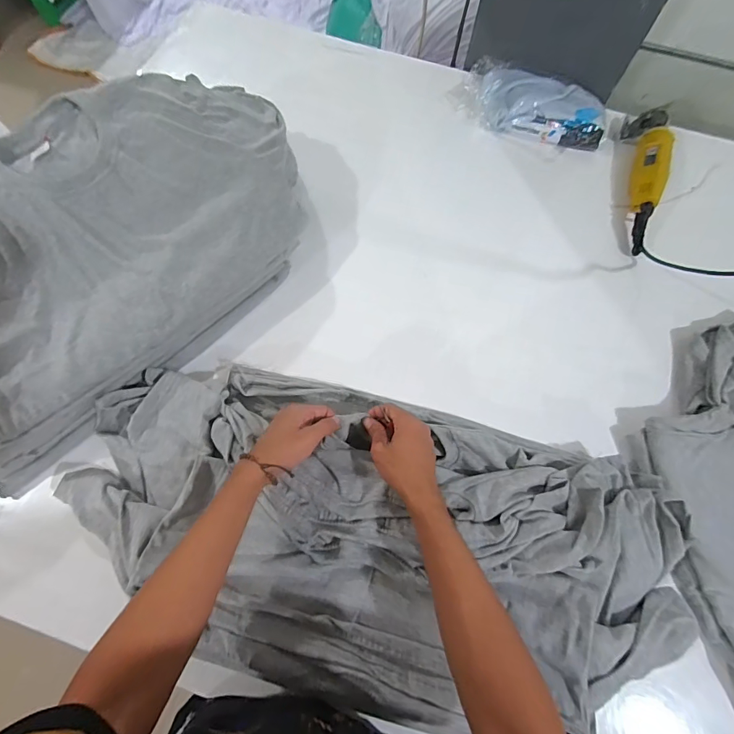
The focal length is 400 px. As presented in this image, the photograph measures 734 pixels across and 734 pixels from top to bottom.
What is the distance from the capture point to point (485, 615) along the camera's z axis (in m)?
0.394

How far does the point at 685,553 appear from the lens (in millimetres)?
536

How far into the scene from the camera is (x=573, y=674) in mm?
460

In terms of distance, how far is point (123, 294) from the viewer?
561 mm

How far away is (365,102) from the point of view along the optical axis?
33.60 inches

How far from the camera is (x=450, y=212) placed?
0.764m

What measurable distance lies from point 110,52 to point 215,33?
71.91 inches

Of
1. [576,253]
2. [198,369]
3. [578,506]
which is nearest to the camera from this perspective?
[578,506]

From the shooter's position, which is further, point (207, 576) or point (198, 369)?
point (198, 369)

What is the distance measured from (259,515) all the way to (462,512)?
27.4cm

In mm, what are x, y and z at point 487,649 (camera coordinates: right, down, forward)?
(115, 269, 378)

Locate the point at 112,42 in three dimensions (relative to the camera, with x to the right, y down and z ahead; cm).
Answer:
(-128.5, -163.4, 205.7)

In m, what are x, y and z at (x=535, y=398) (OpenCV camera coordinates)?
(0.275, 0.052, 0.649)

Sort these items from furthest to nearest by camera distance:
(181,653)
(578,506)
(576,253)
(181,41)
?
(181,41) > (576,253) > (578,506) > (181,653)

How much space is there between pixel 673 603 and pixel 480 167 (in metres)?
0.803

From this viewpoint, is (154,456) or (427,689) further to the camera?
(154,456)

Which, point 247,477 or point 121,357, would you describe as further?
point 121,357

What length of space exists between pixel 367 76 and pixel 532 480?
0.856m

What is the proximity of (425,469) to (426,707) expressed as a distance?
263mm

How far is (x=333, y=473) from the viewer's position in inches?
21.38

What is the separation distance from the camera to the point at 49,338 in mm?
535

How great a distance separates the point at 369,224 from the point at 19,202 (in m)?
0.506

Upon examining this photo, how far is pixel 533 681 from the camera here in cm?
36.7
